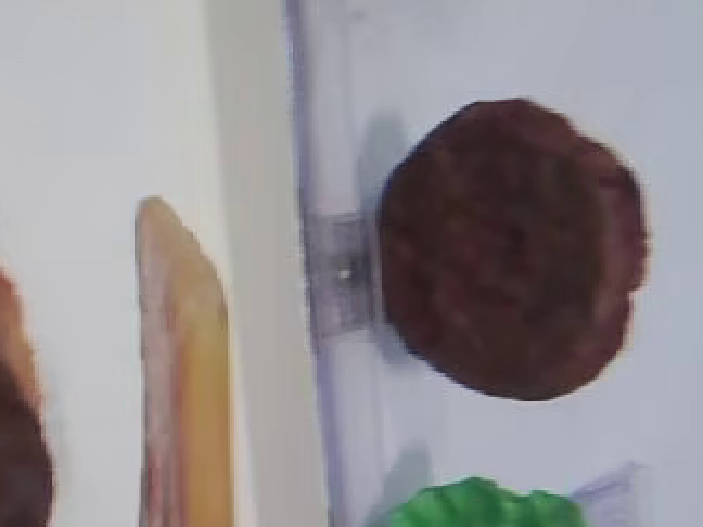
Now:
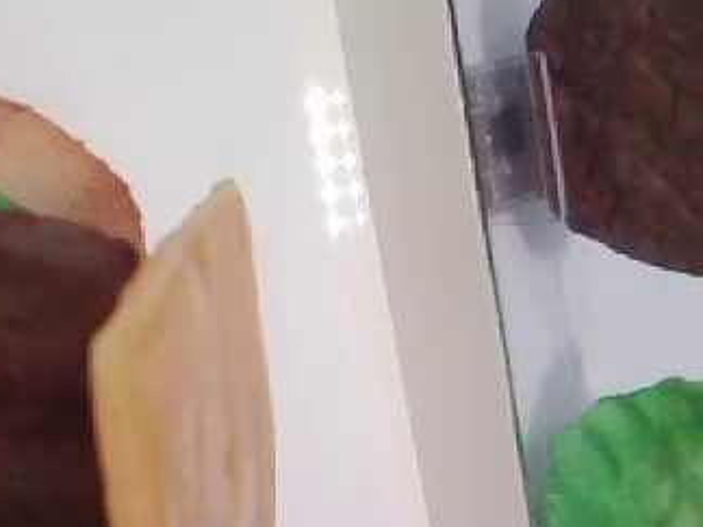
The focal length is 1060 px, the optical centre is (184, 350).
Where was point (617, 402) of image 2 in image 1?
[434, 492]
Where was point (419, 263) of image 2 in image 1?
[264, 361]
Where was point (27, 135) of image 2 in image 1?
out of view
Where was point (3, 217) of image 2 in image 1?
out of view
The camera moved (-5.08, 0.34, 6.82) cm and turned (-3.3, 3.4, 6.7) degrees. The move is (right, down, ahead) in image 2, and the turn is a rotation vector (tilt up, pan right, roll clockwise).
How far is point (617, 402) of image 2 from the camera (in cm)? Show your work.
In image 1: (434, 492)
Lens distortion: small
Without the rotation = (434, 492) rotated by (3.3, -3.4, -6.7) degrees = (378, 403)
Disparity in x = 378 − 617 = -239 px
Pixels from centre = 378 − 184 = 194 px
Depth = (focal length × move right − pixels from centre × move ahead) / disparity = (1060 × (-5.08) − 194 × 6.82) / (-239) = (-5384.8 − 1323.08) / (-239) = -6707.88 / (-239) = 28.1 cm
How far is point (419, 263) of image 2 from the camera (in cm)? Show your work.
In image 1: (264, 361)
Lens distortion: small
Without the rotation = (264, 361) rotated by (3.3, -3.4, -6.7) degrees = (198, 294)
Disparity in x = 198 − 419 = -221 px
Pixels from centre = 198 − 184 = 14 px
Depth = (focal length × move right − pixels from centre × move ahead) / disparity = (1060 × (-5.08) − 14 × 6.82) / (-221) = (-5384.8 − 95.48) / (-221) = -5480.28 / (-221) = 24.8 cm
